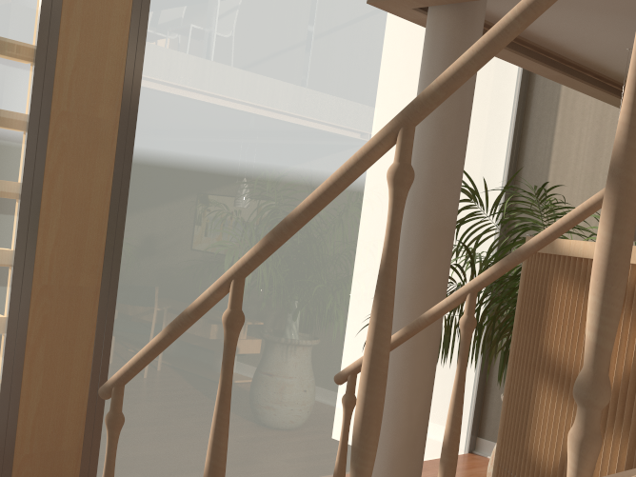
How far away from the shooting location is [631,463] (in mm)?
2347

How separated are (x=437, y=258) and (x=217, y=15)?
210cm

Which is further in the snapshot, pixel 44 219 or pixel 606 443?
pixel 44 219

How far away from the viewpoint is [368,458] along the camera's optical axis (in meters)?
1.57

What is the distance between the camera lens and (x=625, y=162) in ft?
4.17

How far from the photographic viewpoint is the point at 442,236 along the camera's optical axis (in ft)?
9.85

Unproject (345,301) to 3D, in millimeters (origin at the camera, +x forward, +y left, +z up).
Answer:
(5353, -171, -399)

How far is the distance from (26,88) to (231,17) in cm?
126

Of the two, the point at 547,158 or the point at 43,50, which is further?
the point at 547,158

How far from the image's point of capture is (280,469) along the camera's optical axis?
5.08 metres

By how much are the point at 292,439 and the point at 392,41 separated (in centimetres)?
257

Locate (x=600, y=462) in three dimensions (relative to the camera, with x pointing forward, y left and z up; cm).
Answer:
(243, -81, -64)

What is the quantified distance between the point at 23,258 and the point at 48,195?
0.31 meters

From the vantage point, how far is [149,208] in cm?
422

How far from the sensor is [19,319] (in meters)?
3.75

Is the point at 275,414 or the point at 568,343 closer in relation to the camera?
the point at 568,343

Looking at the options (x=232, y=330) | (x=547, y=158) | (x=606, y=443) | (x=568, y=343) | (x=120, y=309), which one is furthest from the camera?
(x=547, y=158)

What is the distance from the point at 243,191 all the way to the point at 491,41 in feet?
10.8

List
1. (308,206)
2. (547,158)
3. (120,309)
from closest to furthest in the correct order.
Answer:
(308,206) → (120,309) → (547,158)

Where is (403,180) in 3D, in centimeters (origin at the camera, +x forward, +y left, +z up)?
(156, -16, 11)

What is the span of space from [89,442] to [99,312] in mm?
648

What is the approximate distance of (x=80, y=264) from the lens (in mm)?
3950

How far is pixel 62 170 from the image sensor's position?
12.6 ft
